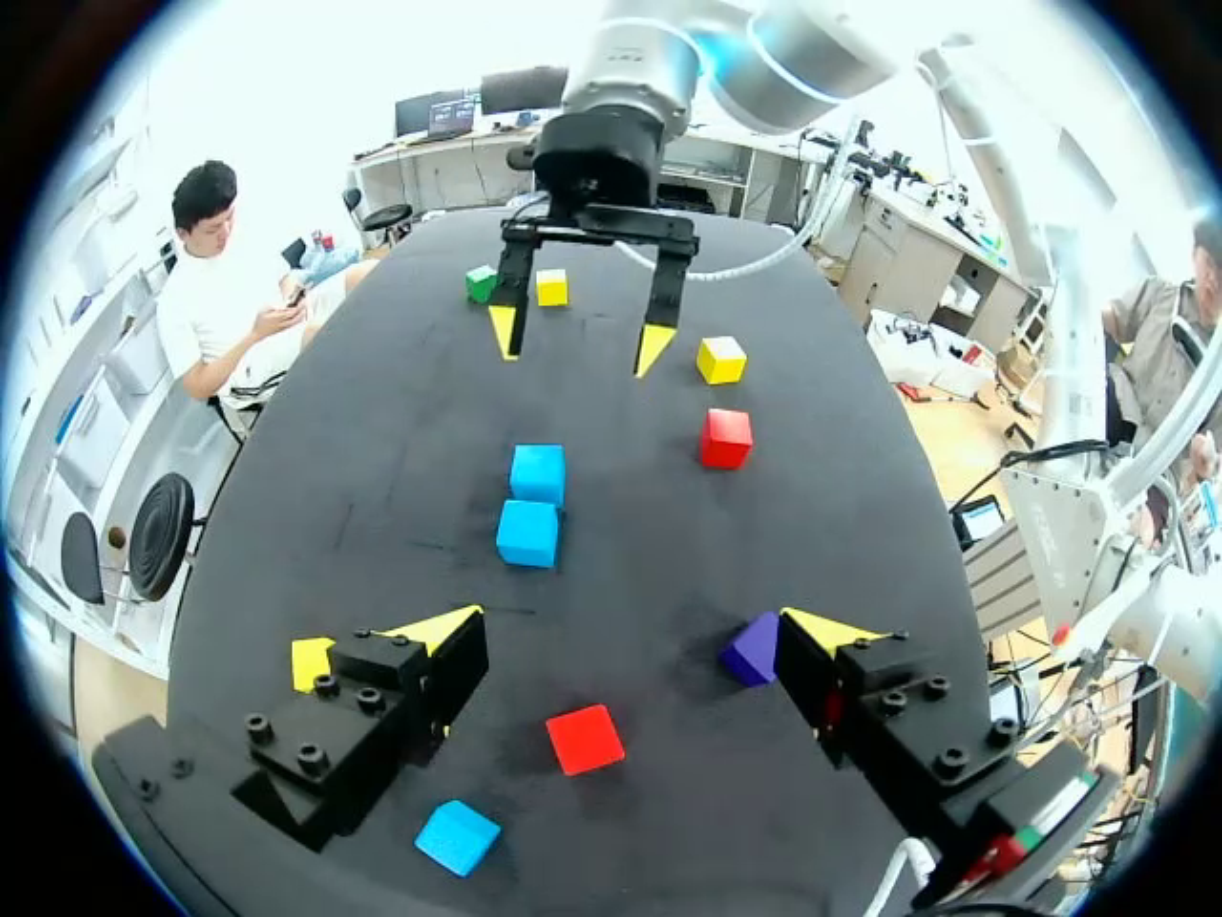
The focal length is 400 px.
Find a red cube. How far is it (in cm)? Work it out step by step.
Position in the image: (728, 440)
Edges: (726, 411), (726, 469)
Size in pixels = 469 - 411 = 58 px
Actual size: about 4.1 cm
Distance from the camera = focal length * actual size / size in pixels = 400 * 4.1 / 58 = 28.3 cm
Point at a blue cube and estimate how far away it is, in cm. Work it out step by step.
Position in the image: (537, 476)
Edges: (510, 476), (564, 476)
Size in pixels = 564 - 510 = 54 px
Actual size: about 3.3 cm
Distance from the camera = focal length * actual size / size in pixels = 400 * 3.3 / 54 = 24.4 cm
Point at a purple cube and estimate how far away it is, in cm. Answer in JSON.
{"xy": [749, 658], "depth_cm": 18.4}
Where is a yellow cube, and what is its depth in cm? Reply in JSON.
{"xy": [718, 362], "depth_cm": 32.0}
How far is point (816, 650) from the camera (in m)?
0.08
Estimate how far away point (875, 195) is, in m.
1.37
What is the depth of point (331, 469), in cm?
26.2
